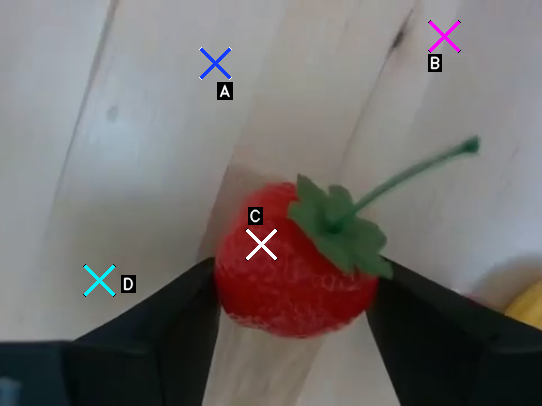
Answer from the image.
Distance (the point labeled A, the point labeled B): 2.6 inches.
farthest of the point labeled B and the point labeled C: The point labeled B.
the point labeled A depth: 4.0 inches.
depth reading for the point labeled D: 4.2 inches.
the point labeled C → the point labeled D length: 2.2 inches.
